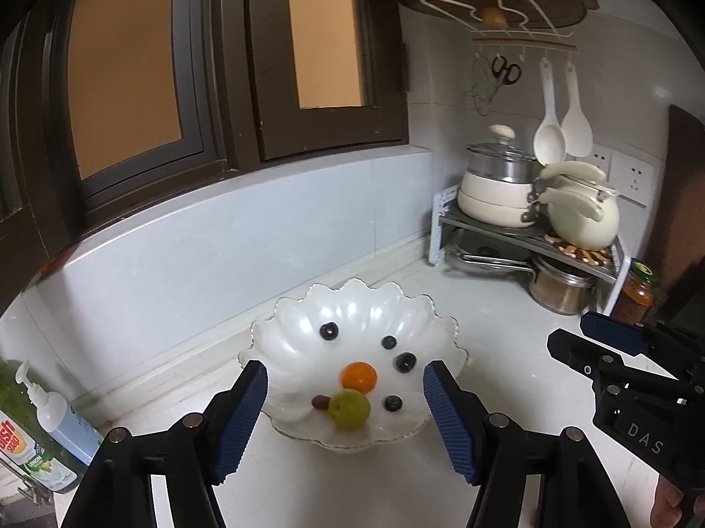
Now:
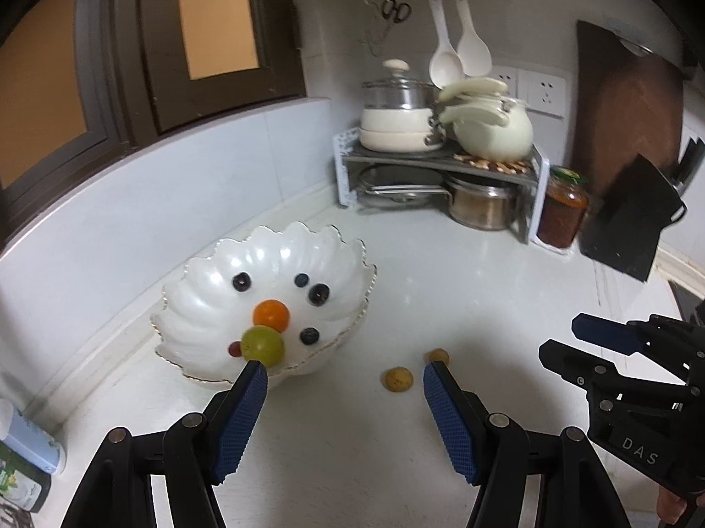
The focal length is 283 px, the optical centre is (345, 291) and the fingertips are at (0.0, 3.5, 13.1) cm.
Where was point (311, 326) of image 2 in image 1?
[395, 394]
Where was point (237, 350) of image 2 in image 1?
[323, 405]
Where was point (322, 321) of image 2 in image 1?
[406, 390]
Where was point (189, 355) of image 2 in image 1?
[272, 400]
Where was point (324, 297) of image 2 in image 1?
[411, 366]
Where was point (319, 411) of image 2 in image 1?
[390, 476]
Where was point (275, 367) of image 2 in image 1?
[359, 430]
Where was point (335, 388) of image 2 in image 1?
[408, 456]
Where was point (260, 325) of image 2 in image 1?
[351, 388]
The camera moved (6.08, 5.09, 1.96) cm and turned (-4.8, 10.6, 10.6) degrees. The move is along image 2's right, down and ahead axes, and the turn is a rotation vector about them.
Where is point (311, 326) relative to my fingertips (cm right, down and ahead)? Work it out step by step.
Match in image 1: (395, 394)
Lens distortion: too large to triangulate
Estimated depth ≈ 34.0 cm
Right of the camera = (x - centre x) * depth / focal length = (311 - 345) * 34.0 / 283 = -4.1 cm
Down from the camera = (y - centre y) * depth / focal length = (326 - 291) * 34.0 / 283 = 4.2 cm
Offset = (right, down, depth) - fingertips = (-4.1, 4.2, 34.0) - (0.0, 3.5, 13.1) = (-4.1, 0.7, 20.9) cm
Would closing now pinch that exact spot? no
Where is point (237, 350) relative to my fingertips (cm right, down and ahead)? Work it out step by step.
Match in image 1: (323, 405)
Lens distortion: too large to triangulate
Estimated depth ≈ 30.9 cm
Right of the camera ≈ -12.7 cm
Down from the camera ≈ 6.9 cm
Offset = (right, down, depth) - fingertips = (-12.7, 6.9, 30.9) - (0.0, 3.5, 13.1) = (-12.7, 3.4, 17.8) cm
Would closing now pinch that exact spot? no
